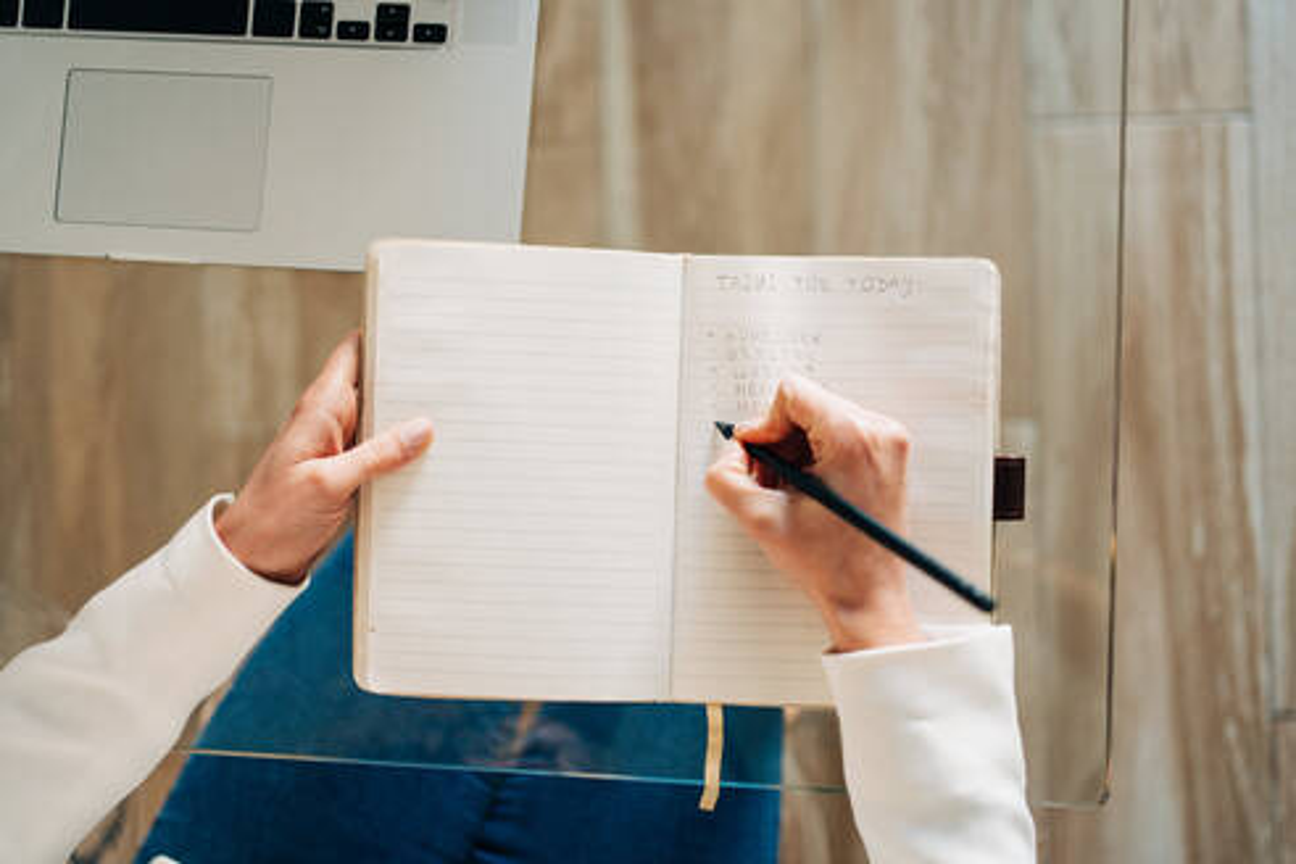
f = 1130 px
**Question:** Tell me the distance from the viewpoint to the yellow bookmark ribbon located at x=712, y=757. Use cm. Format: JSON
**Answer:** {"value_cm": 55.4}

**Question:** I want to know how far the ruled page located at x=522, y=475 is from the black pen located at x=865, y=522. Use cm. Format: JSON
**Answer:** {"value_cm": 15.8}

**Question:** Estimate depth: the ruled page located at x=522, y=475. Use cm. Format: JSON
**Answer:** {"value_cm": 52.3}

**Question:** Compute the depth of the open notebook located at x=630, y=451 in camera coordinates. Use cm. Format: JSON
**Answer:** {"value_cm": 52.4}

